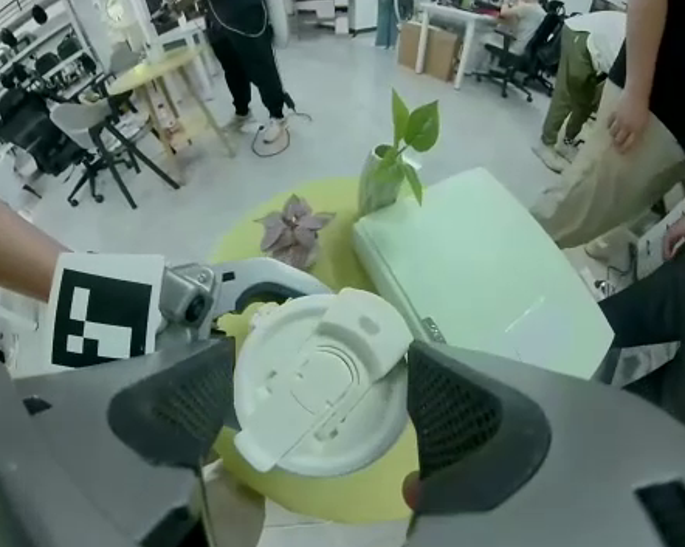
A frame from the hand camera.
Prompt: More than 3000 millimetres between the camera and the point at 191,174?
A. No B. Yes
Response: A

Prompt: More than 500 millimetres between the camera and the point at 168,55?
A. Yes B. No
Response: A

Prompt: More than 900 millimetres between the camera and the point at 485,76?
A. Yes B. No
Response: A

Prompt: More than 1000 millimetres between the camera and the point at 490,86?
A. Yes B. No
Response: A

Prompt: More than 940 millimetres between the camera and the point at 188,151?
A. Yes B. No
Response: A

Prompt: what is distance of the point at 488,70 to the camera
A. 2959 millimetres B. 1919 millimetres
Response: B

